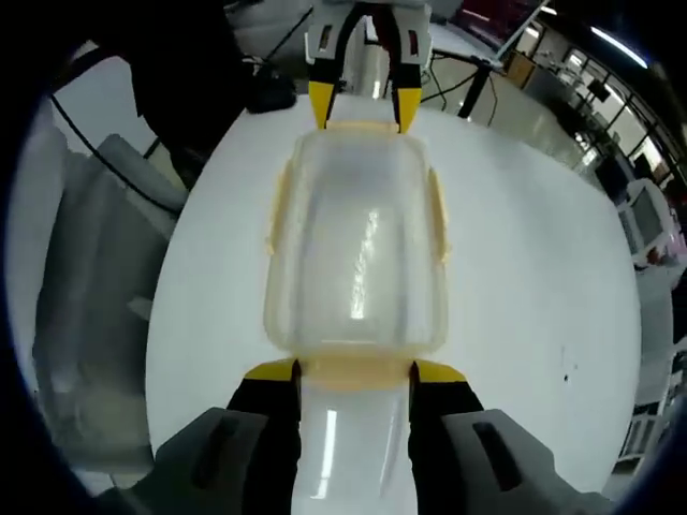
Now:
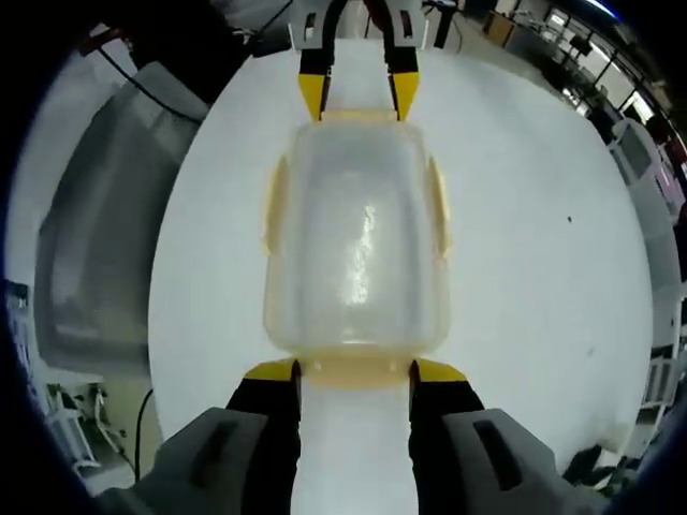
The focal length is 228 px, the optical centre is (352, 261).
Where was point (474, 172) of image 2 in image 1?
[479, 358]
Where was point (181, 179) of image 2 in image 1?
[158, 308]
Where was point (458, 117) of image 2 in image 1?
[483, 267]
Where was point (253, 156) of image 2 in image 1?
[231, 315]
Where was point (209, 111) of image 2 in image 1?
[187, 202]
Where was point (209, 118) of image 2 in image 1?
[185, 218]
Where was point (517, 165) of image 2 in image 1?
[530, 330]
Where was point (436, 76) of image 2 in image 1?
[467, 183]
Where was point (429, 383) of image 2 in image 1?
on the gripper
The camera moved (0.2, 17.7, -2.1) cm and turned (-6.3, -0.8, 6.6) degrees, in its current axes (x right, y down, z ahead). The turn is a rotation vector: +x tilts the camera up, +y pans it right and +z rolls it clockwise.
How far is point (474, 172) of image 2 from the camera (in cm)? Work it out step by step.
Same point in image 1: (479, 358)
Lens distortion: too large to triangulate
Depth by eye ≈ 23.6 cm
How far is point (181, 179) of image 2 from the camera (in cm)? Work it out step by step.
Same point in image 1: (158, 308)
Lens distortion: too large to triangulate
Depth by eye ≈ 23.5 cm
